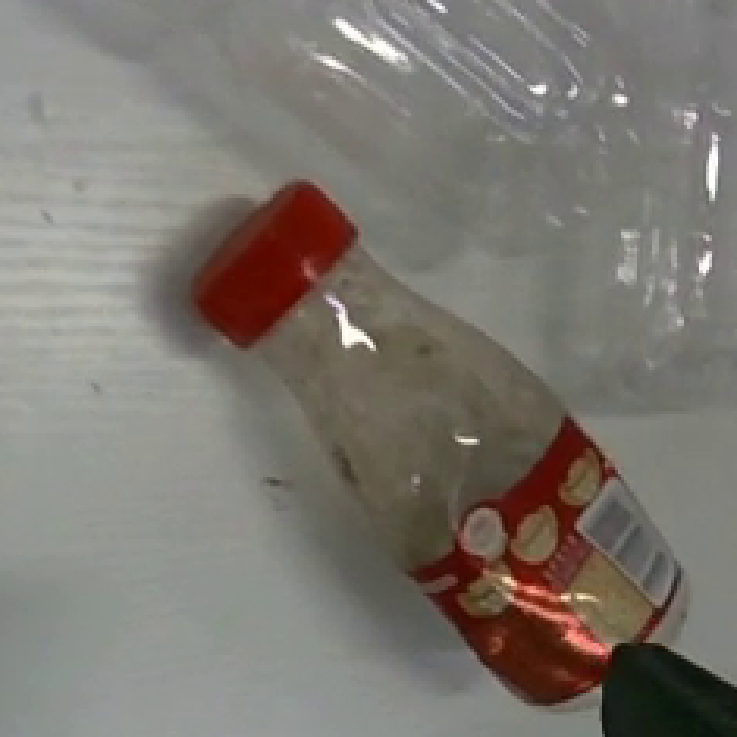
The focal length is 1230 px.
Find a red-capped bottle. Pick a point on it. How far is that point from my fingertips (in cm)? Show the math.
Where the fingertips would meet: pixel (232, 669), depth: about 14.9 cm
Red-capped bottle: pixel (493, 500), depth: about 29.2 cm
Ahead = object depth - fingertip depth = 29.2 - 14.9 = 14.3 cm
Right of the fingertips: about 5.6 cm
Down from the fingertips: about -2.5 cm
Straight-line distance = sqrt(ahead^2 + right^2 + down^2) = sqrt(14.3^2 + 5.6^2 + (-2.5)^2) = 15.6 cm
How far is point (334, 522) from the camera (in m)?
0.33
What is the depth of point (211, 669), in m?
0.32
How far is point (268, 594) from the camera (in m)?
0.32
